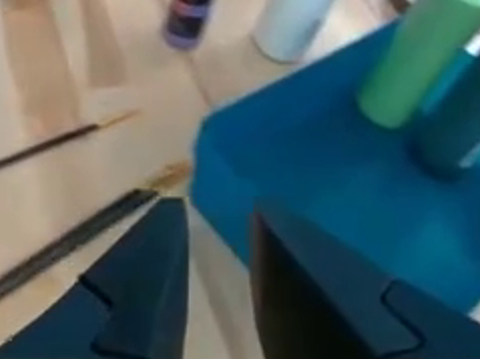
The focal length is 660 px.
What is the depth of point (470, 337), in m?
0.062
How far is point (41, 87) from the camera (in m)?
0.484
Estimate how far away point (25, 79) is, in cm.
48.5
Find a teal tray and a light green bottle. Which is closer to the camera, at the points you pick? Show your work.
Teal tray: at (290, 147), depth ~ 49.9 cm
Light green bottle: at (456, 7), depth ~ 43.9 cm
Comparison: 43.9 < 49.9
Closer to the camera: light green bottle
